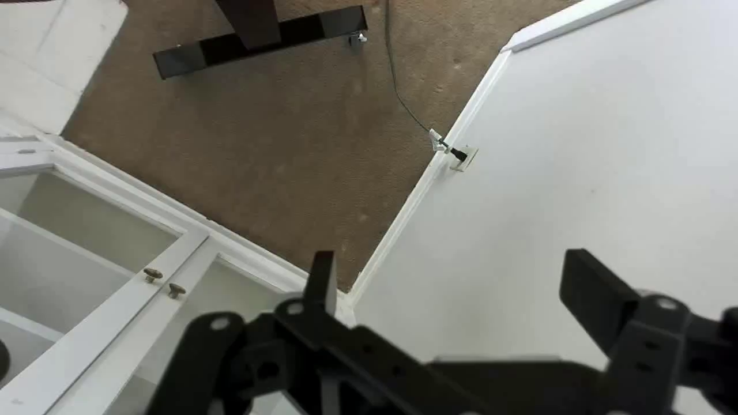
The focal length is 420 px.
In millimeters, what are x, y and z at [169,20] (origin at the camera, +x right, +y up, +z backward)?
(-692, 653, -1459)

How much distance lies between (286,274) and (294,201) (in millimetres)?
289

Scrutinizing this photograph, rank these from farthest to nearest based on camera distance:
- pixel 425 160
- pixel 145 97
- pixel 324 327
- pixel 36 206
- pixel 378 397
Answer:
pixel 425 160, pixel 145 97, pixel 36 206, pixel 324 327, pixel 378 397

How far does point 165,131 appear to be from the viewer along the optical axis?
152.9 cm

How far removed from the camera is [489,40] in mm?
1674

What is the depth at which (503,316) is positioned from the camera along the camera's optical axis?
0.775 metres

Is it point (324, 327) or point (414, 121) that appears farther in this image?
point (414, 121)

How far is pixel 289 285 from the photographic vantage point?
1531mm

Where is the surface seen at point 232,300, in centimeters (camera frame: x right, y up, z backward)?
(-43.2, -28.3, -132.7)

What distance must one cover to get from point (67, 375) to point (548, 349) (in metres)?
0.676

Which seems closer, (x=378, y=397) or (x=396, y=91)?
(x=378, y=397)

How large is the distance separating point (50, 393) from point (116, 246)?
100.8 cm

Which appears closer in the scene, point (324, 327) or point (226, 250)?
point (324, 327)

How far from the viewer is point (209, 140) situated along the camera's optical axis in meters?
1.561

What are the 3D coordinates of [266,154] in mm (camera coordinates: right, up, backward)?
(-395, 209, -1607)

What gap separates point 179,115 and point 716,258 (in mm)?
1556

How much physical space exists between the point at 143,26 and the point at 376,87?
83.3 cm

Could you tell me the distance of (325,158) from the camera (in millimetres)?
1649

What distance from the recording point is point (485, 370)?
94 mm

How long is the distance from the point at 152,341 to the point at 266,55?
43.98 inches

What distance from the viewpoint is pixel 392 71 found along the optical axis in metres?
1.627

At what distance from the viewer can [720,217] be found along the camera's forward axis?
1.607 ft

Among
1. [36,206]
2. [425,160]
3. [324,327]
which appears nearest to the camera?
[324,327]
